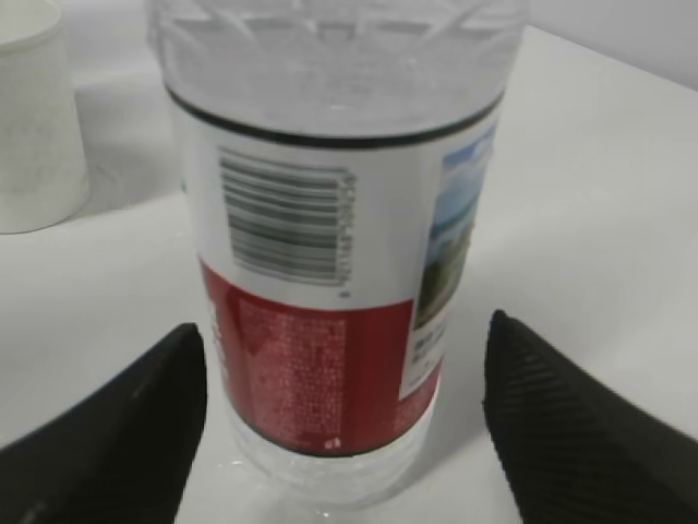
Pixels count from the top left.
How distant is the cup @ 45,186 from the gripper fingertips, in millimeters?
178
